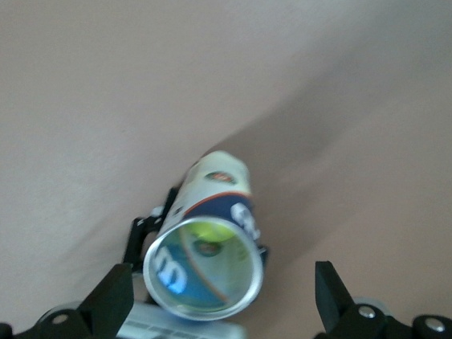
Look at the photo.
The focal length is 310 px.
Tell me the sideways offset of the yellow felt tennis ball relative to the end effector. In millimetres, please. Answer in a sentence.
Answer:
The off-center distance of the yellow felt tennis ball from the gripper centerline is 23 millimeters left.
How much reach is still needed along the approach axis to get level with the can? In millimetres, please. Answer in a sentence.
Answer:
Depth-wise, along the approach, the can lies in front of the fingers by 73 millimeters.
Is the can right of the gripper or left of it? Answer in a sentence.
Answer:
From the hand's current position, the can is to the left.
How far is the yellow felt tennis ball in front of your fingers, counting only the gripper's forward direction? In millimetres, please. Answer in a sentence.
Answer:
The gripper's remaining advance to be level with the yellow felt tennis ball is 82 millimeters.
